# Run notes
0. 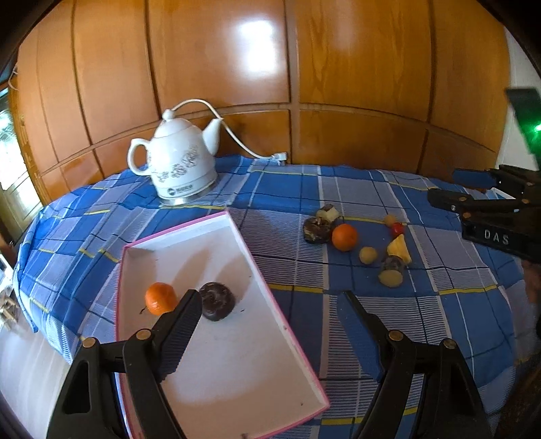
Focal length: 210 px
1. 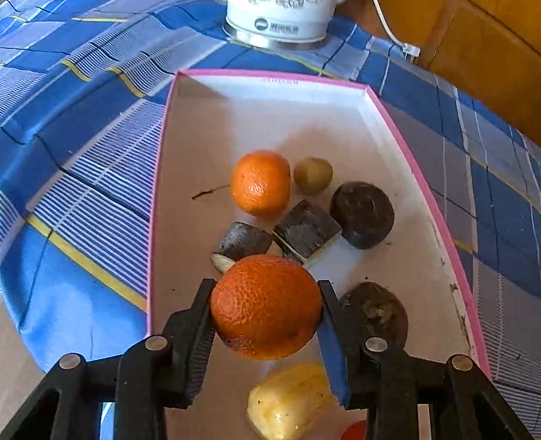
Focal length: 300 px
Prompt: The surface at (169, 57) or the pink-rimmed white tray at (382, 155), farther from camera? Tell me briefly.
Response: Looks like the surface at (169, 57).

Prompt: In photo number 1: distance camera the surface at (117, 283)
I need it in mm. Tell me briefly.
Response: Roughly 150 millimetres from the viewpoint.

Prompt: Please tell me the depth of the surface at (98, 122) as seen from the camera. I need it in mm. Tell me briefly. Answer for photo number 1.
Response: About 215 millimetres.

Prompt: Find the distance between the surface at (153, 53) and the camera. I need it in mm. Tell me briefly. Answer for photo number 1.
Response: Somewhere near 272 millimetres.

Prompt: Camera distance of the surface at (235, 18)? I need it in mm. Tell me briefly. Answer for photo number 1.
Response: Close to 325 millimetres.

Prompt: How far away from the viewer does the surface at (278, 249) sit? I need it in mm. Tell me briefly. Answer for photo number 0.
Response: Maybe 301 millimetres.

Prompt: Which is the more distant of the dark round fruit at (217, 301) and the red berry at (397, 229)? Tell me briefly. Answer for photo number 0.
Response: The red berry, I'd say.

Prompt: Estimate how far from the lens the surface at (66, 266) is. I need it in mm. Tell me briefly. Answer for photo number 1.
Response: Close to 149 millimetres.

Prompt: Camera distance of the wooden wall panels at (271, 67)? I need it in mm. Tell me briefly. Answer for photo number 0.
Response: About 377 millimetres.

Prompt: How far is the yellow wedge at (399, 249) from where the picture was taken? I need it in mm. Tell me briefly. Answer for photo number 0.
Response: I'd say 261 millimetres.

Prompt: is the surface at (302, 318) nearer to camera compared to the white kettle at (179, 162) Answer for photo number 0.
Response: Yes.

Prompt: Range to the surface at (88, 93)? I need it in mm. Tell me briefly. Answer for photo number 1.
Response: 209 millimetres from the camera.

